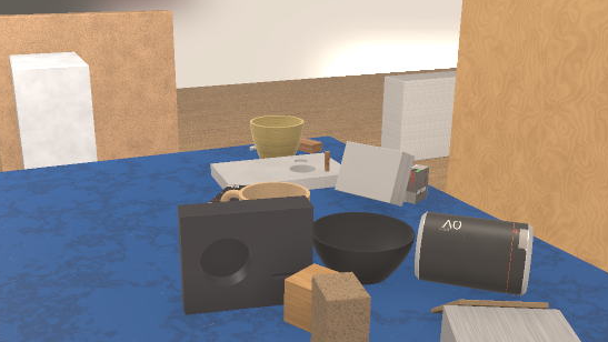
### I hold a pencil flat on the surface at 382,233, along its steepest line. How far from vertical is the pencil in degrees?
approximately 25°

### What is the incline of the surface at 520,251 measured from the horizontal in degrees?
approximately 55°

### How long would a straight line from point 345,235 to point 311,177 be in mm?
approximately 242 mm

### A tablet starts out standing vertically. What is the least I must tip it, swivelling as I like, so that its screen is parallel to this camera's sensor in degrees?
approximately 17°

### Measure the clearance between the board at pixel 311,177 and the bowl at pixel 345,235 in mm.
approximately 227 mm

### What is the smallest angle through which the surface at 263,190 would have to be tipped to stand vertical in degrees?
approximately 1°

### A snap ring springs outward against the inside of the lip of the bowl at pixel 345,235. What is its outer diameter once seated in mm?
approximately 110 mm

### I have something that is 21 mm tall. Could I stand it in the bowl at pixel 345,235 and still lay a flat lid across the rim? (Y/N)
Y

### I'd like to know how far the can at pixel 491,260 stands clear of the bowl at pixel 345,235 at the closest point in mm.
approximately 5 mm

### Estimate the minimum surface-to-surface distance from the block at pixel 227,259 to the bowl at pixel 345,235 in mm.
approximately 18 mm

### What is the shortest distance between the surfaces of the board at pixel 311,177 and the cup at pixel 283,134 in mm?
approximately 17 mm

